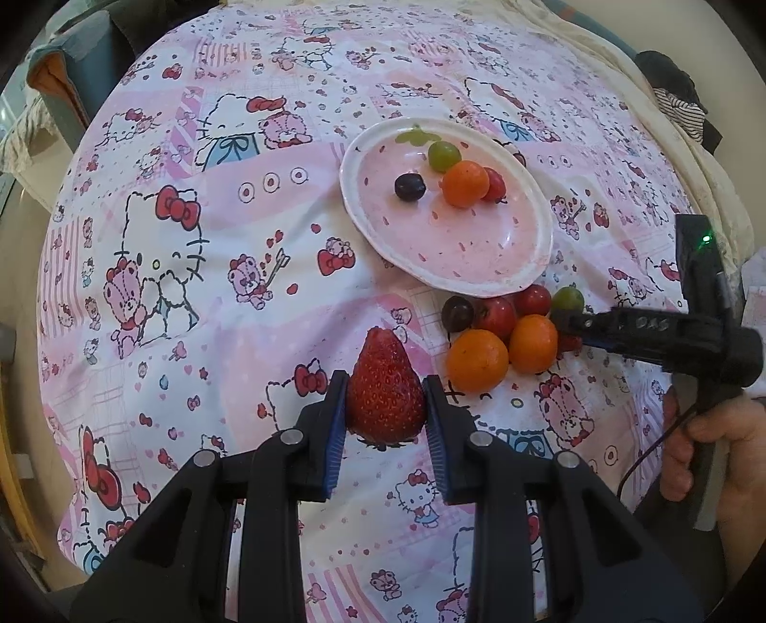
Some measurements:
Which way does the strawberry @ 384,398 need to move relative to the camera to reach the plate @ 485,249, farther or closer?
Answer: farther
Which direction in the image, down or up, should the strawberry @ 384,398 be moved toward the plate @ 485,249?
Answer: up
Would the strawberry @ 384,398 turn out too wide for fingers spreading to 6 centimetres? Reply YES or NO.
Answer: NO
